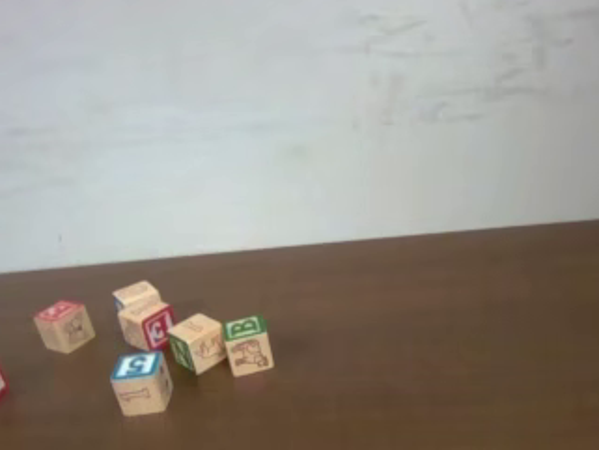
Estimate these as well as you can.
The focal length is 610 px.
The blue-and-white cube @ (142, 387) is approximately 3.6 cm in width.
